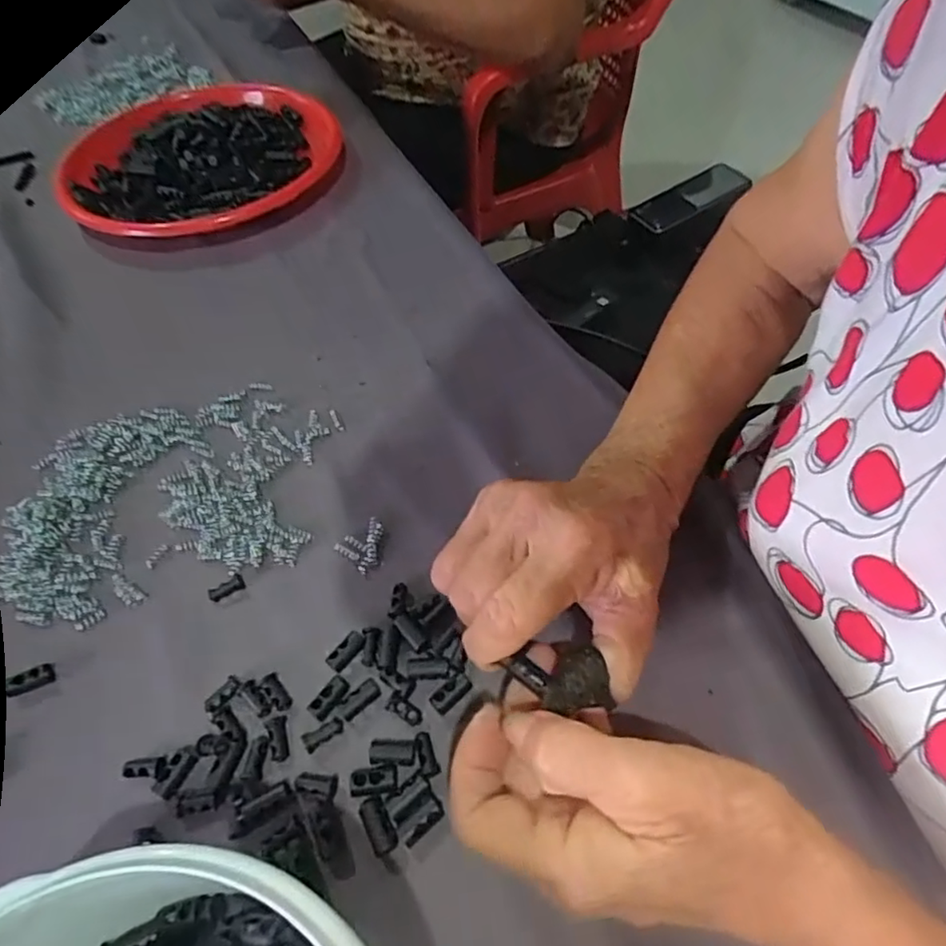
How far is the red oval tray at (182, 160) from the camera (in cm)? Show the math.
Endpoints: (55, 187), (343, 137)
Physical size ≈ 24.4 cm
Apparent size = √((343 - 55)² + (187 - 137)²) = 292 px
Focal length ≈ 620 px
Distance from the camera = focal length × physical size / apparent size = 620 × 24.4 / 292 = 51.8 cm
